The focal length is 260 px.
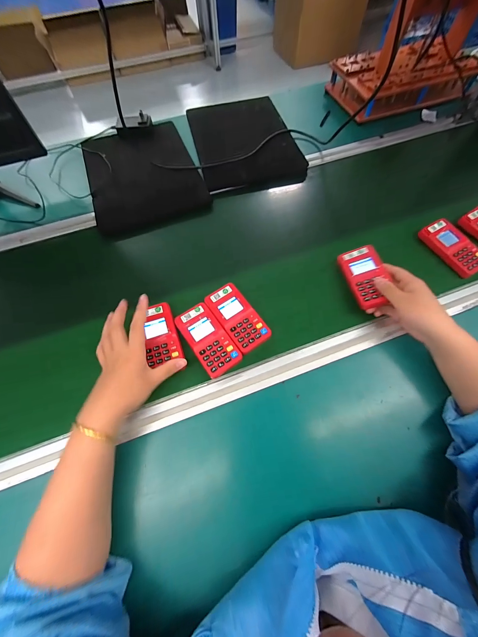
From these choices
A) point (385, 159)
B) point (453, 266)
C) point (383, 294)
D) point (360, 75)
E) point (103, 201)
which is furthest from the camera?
point (385, 159)

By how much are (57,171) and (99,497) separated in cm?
69.9

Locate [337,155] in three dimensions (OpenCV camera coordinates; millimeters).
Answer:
(244, -403, 630)

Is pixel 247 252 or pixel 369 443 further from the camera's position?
pixel 247 252

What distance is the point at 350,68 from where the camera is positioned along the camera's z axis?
67.7 centimetres

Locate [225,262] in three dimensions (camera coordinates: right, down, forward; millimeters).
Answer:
(-42, -177, 805)

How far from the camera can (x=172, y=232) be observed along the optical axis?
0.74 m

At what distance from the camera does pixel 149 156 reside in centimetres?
61.1

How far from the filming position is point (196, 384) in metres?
0.42

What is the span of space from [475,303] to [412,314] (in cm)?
16.9

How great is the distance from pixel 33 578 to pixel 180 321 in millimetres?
320

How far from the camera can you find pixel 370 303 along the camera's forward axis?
423 mm

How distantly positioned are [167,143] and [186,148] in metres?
0.05

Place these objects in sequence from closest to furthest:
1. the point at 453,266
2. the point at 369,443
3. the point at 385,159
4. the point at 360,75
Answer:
the point at 369,443 → the point at 453,266 → the point at 360,75 → the point at 385,159

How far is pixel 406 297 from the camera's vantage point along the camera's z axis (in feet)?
1.29

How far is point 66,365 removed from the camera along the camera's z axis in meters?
0.55

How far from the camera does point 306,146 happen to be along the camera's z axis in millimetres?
645

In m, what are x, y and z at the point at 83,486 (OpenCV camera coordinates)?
(-0.176, 0.191, 0.289)

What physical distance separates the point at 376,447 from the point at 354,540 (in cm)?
14.5

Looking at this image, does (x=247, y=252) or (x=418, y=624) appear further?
(x=247, y=252)

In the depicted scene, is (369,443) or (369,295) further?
(369,295)

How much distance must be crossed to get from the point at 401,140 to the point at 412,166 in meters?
0.13

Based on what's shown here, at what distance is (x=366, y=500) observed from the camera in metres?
0.34
